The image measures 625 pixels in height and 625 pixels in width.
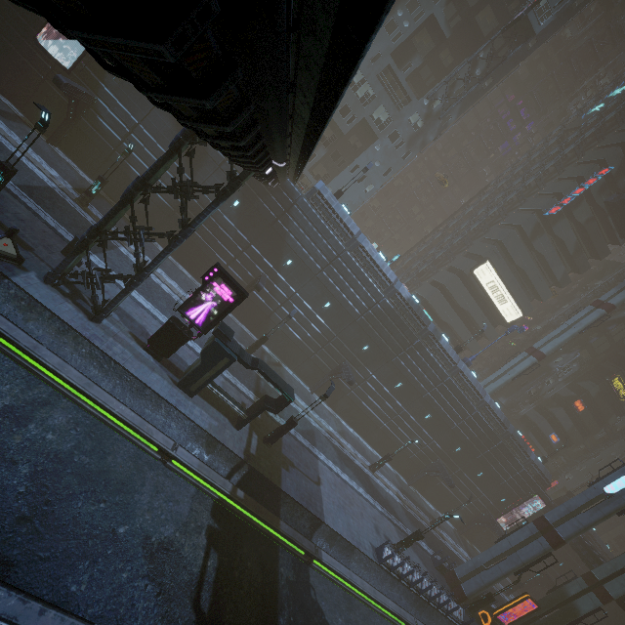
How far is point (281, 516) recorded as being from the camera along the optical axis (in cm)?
1761

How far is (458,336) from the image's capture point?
46219mm

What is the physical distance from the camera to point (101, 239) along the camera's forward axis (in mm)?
13836

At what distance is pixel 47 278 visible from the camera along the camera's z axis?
46.0 ft

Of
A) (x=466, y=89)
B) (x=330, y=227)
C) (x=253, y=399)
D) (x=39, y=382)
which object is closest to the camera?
(x=39, y=382)

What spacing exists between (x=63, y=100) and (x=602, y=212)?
59436mm

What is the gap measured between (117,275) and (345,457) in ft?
76.3

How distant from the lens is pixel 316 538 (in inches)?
733

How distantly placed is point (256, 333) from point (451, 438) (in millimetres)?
26100

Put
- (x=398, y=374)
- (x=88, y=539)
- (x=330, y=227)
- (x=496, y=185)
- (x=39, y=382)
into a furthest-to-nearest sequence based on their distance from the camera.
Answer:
1. (x=496, y=185)
2. (x=398, y=374)
3. (x=330, y=227)
4. (x=39, y=382)
5. (x=88, y=539)

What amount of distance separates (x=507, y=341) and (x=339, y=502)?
49819 millimetres

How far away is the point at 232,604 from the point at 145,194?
56.1 feet

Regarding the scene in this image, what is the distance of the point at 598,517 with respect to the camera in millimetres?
23828

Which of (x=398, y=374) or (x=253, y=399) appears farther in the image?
(x=398, y=374)

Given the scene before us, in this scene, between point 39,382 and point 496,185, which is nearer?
point 39,382

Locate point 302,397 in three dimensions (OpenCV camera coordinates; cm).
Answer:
(-97, 805, 2945)

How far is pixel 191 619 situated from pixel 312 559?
824 centimetres

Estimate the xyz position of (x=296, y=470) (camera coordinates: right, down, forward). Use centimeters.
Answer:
(-105, 1028, 2038)

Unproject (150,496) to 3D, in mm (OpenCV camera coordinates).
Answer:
(-6546, 7455, 12656)

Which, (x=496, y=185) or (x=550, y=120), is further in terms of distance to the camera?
(x=550, y=120)

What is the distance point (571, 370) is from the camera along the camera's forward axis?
48.3 meters

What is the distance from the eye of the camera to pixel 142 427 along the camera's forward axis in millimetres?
13617

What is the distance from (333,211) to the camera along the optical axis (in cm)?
2755
